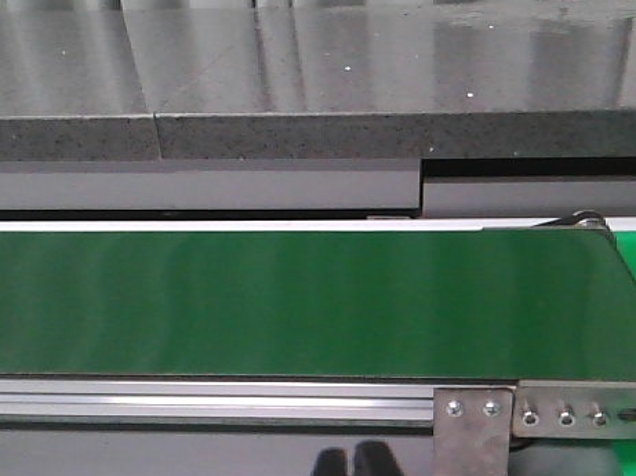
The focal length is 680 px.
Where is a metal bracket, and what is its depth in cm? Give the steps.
Position in the image: (472, 417)
Endpoints: (435, 447), (508, 447)
Size in pixels = 508 - 435 = 73 px
Physical size ≈ 3.2 cm
Distance = focal length * physical size / size in pixels = 680 * 3.2 / 73 = 29.8 cm
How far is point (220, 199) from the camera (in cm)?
61.0
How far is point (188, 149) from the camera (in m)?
0.574
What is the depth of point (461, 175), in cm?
59.8
